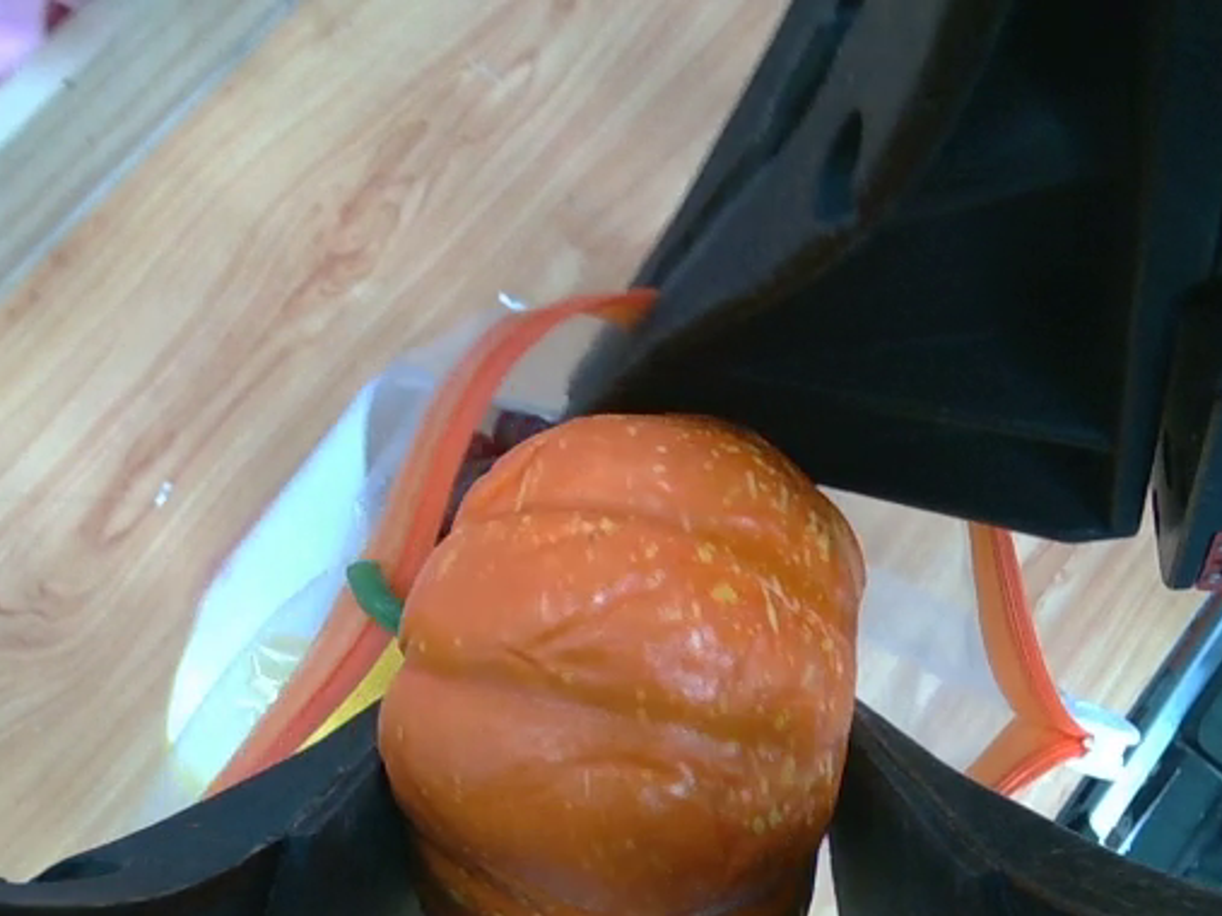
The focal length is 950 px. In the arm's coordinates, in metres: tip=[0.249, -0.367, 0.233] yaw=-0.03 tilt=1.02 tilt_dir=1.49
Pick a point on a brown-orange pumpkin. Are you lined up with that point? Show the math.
Brown-orange pumpkin: pixel (618, 705)
Spot straight below the gripper: (636, 704)
Gap right in the image ≈ -0.006 m
Gap up in the image ≈ -0.001 m
Image right, in the arm's axes = (cos(yaw), sin(yaw)) = (cos(-0.03), sin(-0.03)) = (1.000, -0.030)
Image up, in the arm's axes = (-sin(yaw), cos(yaw)) = (0.030, 1.000)
Move = gap right × image right + gap up × image up = -0.006 × (1.000, -0.030) + (-0.001) × (0.030, 1.000) = (-0.006, -0.001) m
New position = tip + move = (0.249, -0.367) + (-0.006, -0.001) = (0.243, -0.368) m
Length of the move = √((-0.006)² + (-0.001)²) = 0.006 m
Lined up (within 0.02 m)? 0.006 < 0.02, so yes
